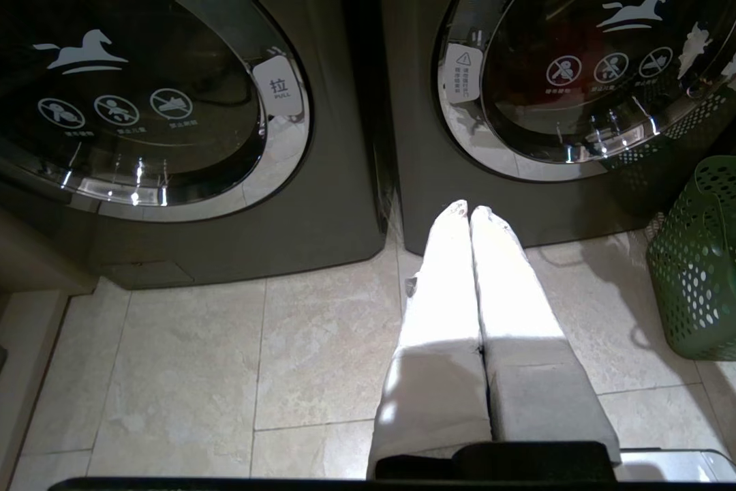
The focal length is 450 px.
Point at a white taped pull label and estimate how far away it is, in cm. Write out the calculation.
Pixel: (272, 72)
Edge pixels: (268, 60), (288, 115)
Size in pixels = √((288 - 268)² + (115 - 60)²) = 59 px
Real size ≈ 8.8 cm
Distance = focal length · real size / size in pixels = 450 · 8.8 / 59 = 67.1 cm
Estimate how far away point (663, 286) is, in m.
1.029
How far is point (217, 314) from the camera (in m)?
1.093
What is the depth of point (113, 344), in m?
1.062
